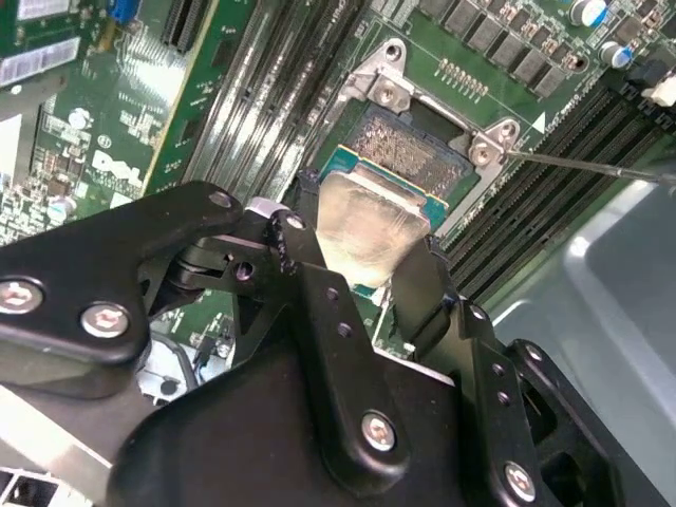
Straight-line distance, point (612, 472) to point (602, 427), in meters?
Straight line: 0.015 m.

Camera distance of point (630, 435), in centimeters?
Looks like 14.2 cm.

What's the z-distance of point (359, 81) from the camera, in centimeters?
The camera is 15.5 cm from point (359, 81).

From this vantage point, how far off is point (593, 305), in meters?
Approximately 0.175 m.

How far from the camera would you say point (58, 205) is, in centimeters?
Around 18.4 cm.

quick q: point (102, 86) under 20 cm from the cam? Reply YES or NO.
YES

